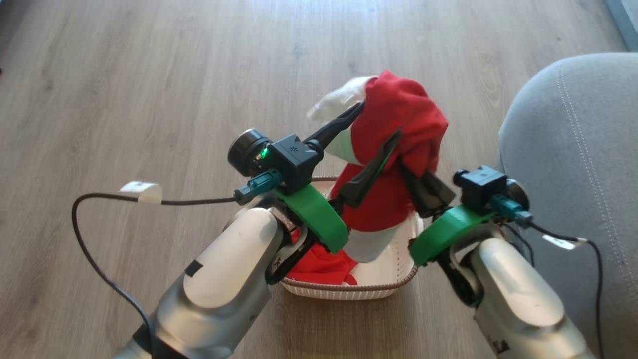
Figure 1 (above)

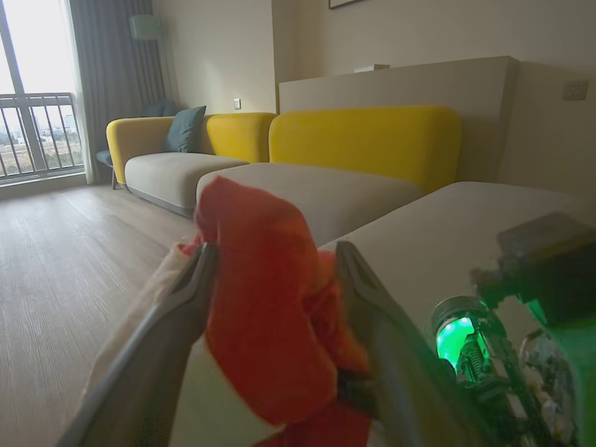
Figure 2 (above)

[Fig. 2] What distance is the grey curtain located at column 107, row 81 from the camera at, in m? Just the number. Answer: 3.03
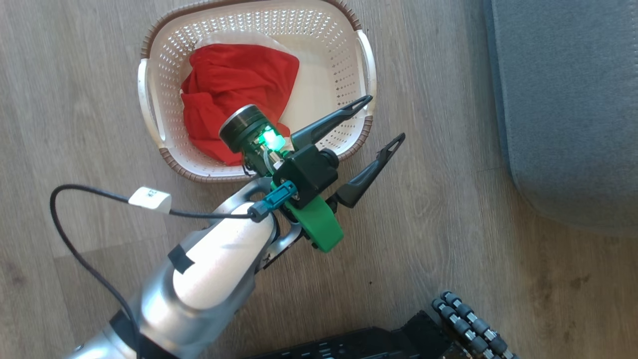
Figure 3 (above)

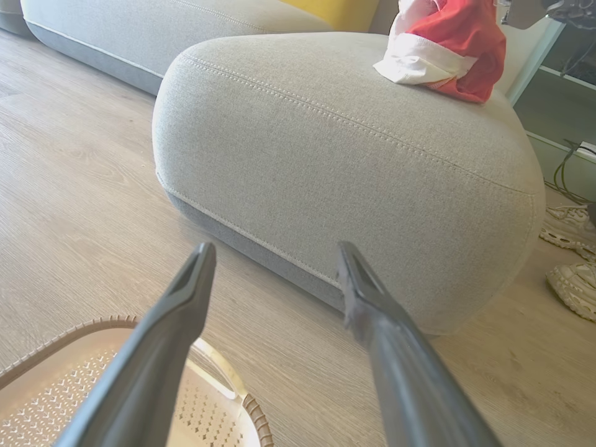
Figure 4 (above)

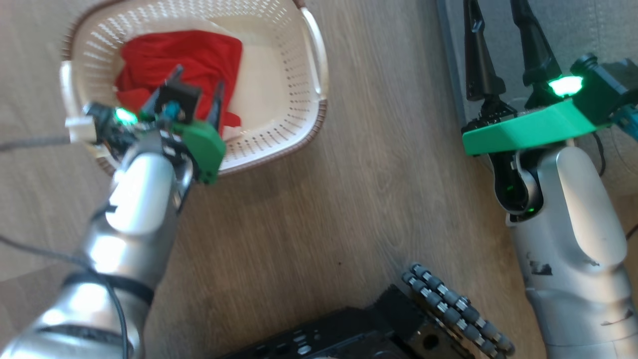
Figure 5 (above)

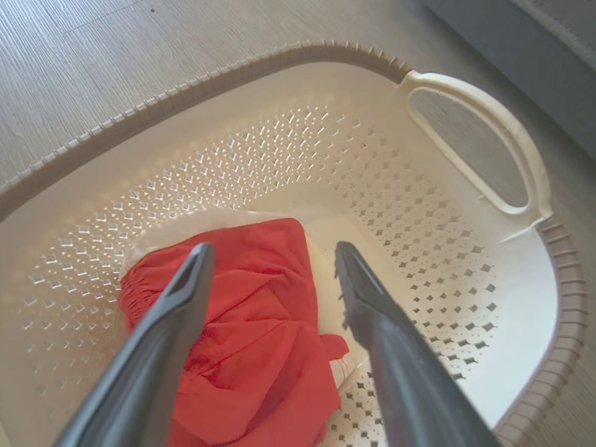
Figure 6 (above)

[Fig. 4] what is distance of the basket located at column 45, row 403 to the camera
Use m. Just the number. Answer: 0.28
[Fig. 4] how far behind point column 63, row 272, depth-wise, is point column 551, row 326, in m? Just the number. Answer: 0.22
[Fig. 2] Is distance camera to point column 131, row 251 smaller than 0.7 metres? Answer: no
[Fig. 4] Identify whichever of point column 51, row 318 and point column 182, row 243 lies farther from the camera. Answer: point column 182, row 243
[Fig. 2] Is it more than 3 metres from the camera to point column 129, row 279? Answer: no
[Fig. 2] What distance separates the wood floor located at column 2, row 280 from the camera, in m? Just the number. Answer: 1.31
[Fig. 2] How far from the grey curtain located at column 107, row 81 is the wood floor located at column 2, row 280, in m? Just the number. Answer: 2.53
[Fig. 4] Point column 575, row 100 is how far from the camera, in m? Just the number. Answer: 1.28
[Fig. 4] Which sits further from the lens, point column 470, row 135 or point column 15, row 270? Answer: point column 15, row 270
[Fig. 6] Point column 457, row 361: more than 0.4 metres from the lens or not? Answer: no
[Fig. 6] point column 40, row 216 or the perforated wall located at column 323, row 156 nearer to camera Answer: point column 40, row 216
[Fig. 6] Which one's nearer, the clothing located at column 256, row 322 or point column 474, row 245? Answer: point column 474, row 245
